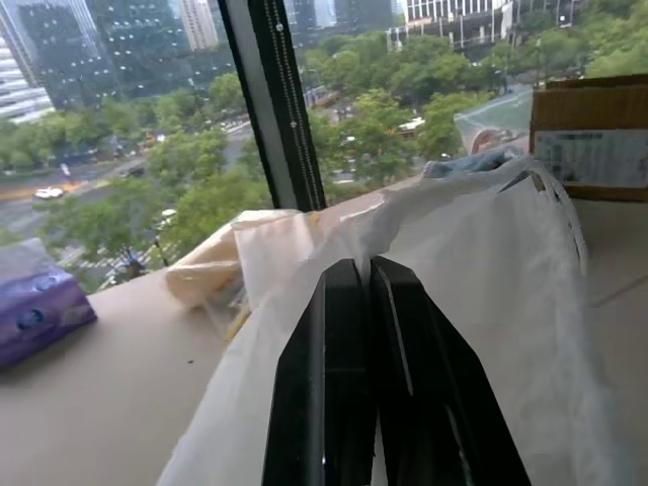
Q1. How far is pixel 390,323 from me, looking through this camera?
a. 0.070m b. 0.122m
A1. a. 0.070m

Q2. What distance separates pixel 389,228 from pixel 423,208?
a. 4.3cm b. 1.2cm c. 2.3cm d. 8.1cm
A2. c. 2.3cm

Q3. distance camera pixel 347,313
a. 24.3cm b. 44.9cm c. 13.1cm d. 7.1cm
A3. d. 7.1cm

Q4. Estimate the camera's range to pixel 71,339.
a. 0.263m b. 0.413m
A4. b. 0.413m

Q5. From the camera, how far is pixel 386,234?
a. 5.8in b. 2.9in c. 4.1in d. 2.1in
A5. c. 4.1in

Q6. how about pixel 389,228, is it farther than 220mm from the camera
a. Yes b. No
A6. b. No

